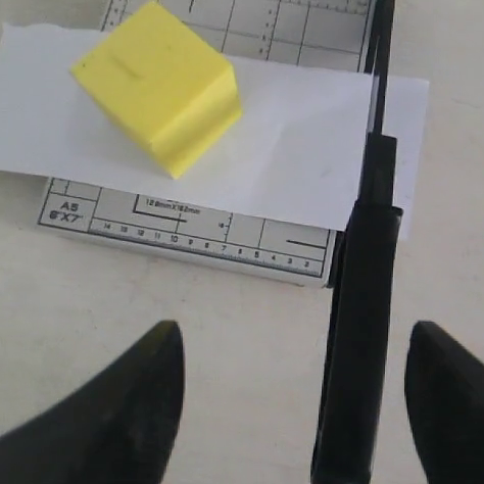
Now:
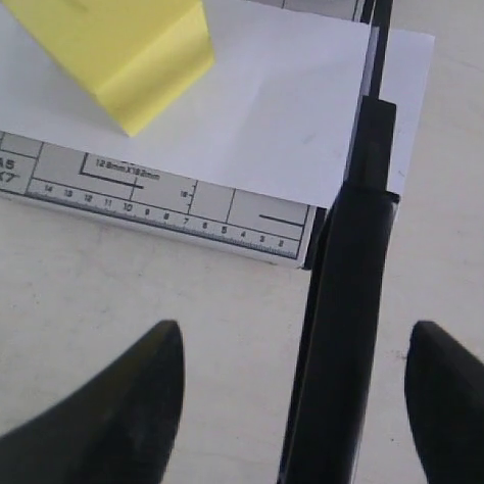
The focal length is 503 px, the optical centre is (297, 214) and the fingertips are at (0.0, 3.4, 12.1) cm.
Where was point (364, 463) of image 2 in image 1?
[385, 464]
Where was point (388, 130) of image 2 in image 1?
[390, 158]
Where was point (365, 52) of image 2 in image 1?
[369, 98]
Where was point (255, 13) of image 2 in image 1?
[275, 71]
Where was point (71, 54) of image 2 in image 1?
[130, 112]
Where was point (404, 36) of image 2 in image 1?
[402, 81]
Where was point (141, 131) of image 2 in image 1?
[184, 173]
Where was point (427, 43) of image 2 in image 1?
[422, 87]
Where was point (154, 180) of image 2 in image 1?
[196, 214]
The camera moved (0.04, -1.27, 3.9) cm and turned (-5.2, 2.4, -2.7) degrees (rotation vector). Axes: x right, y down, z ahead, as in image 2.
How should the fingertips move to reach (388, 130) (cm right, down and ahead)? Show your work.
Match in image 1: (390, 158)
Lens distortion: small
Corrected for the turn = (390, 158) rotated by (5.2, -2.4, 2.7) degrees = (373, 116)
Shift in x = 373 - 388 = -15 px
Pixels from centre = 373 - 297 = 76 px
Depth = (focal length * move right - pixels from centre * move ahead) / shift = (503 * 0.04 - 76 * 3.9) / (-15) = (20.12 - 296.4) / (-15) = -276.28 / (-15) = 18.4 cm
Right of the camera = (x - centre x) * depth / focal length = (388 - 297) * 18.4 / 503 = 3.3 cm
Down from the camera = (y - centre y) * depth / focal length = (130 - 214) * 18.4 / 503 = -3.1 cm
From the fingertips = (right, down, depth) - fingertips = (3.3, -3.1, 18.4) - (0.0, 3.4, 12.1) = (3.3, -6.5, 6.3) cm
Between the fingers? no
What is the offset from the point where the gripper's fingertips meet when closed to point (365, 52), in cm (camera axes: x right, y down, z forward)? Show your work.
Match in image 1: (369, 98)
Lens distortion: small
Corrected for the turn = (369, 98) rotated by (5.2, -2.4, 2.7) degrees = (356, 53)
Shift in x = 356 - 365 = -9 px, too small to triangulate
Depth by eye: about 27.6 cm
Right of the camera = (x - centre x) * depth / focal length = (365 - 297) * 27.6 / 503 = 3.7 cm
Down from the camera = (y - centre y) * depth / focal length = (52 - 214) * 27.6 / 503 = -8.9 cm
From the fingertips = (right, down, depth) - fingertips = (3.7, -8.9, 27.6) - (0.0, 3.4, 12.1) = (3.7, -12.3, 15.5) cm
Between the fingers? no
